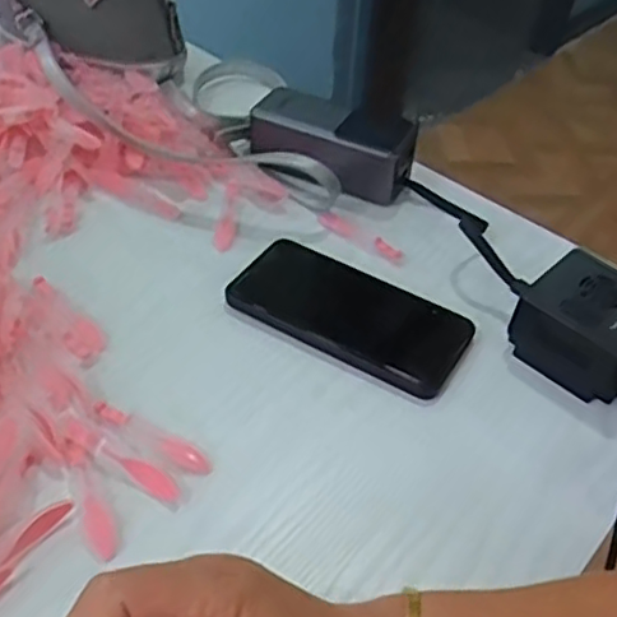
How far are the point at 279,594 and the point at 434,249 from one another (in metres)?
0.344

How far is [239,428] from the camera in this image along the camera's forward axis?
1.438 feet

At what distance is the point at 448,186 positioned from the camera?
625 millimetres

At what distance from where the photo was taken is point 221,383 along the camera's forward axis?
1.518 ft

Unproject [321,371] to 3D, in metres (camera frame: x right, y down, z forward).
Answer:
(0.009, 0.040, 0.475)

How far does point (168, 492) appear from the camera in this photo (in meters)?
0.402

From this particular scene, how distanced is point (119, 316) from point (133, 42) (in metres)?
0.318

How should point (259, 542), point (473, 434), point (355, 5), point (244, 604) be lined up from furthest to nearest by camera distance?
point (355, 5) > point (473, 434) > point (259, 542) > point (244, 604)

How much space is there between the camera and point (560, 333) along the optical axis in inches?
17.99

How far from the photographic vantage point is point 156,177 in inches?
23.81

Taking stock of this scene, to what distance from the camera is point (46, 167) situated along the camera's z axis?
0.597 metres

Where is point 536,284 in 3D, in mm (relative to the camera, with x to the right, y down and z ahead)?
(153, -16, 497)

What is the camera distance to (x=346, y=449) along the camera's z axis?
43.5 centimetres

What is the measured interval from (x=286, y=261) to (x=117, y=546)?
0.232 meters

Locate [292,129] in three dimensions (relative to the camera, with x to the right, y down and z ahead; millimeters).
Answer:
(-12, -141, 593)

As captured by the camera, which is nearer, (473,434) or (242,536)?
(242,536)

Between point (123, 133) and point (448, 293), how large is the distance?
10.82 inches

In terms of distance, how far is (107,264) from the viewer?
0.539 meters

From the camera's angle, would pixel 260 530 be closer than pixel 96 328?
Yes

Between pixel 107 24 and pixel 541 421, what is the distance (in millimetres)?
508

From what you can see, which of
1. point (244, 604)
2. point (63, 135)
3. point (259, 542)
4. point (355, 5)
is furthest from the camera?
point (355, 5)

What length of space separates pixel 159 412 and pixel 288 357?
0.288 feet
